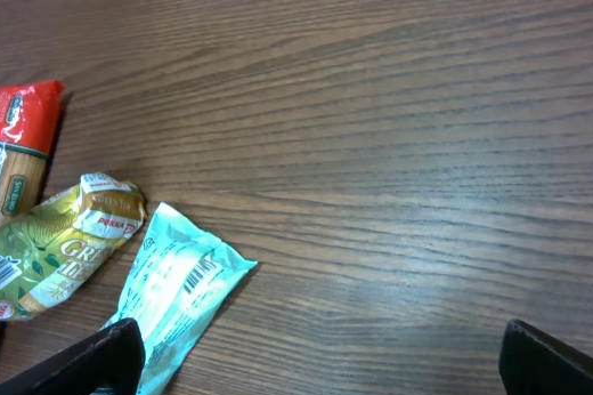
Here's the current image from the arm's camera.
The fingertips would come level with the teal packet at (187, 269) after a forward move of 12cm.
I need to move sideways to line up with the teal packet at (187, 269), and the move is 8cm left.
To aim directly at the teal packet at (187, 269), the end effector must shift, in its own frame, down.
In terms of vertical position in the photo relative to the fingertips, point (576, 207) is further up.
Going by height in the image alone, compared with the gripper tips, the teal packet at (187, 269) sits higher.
